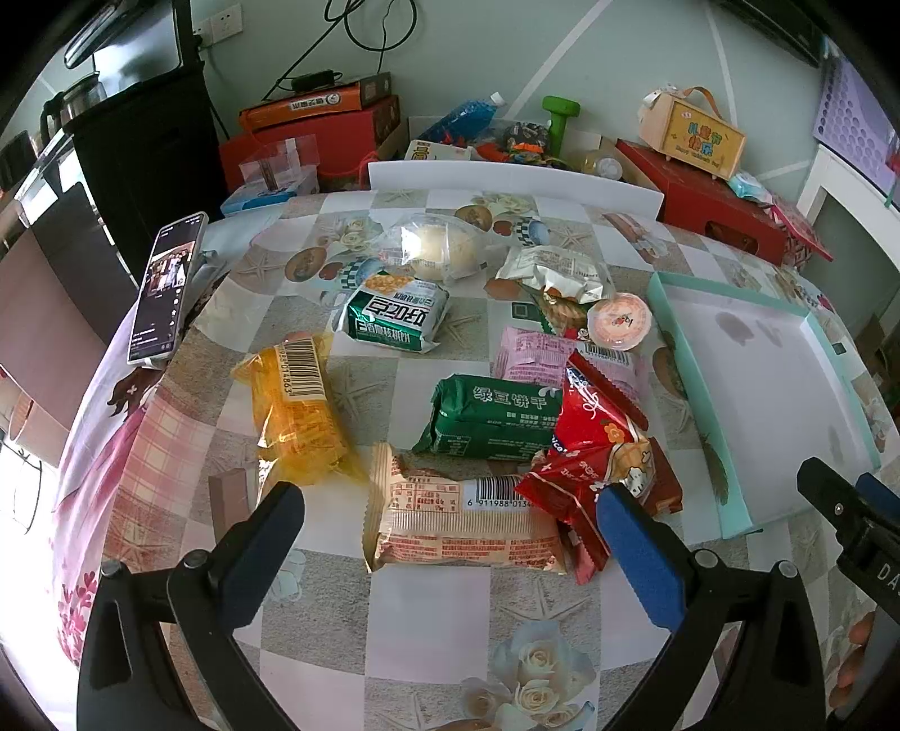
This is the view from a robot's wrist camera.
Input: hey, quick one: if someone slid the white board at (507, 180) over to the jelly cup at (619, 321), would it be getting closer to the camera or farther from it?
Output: Closer.
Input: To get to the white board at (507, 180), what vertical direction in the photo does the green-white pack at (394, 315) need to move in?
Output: Up.
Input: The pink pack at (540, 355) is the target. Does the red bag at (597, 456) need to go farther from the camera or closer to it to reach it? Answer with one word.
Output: Farther.
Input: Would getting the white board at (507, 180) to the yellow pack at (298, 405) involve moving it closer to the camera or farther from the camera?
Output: Closer.
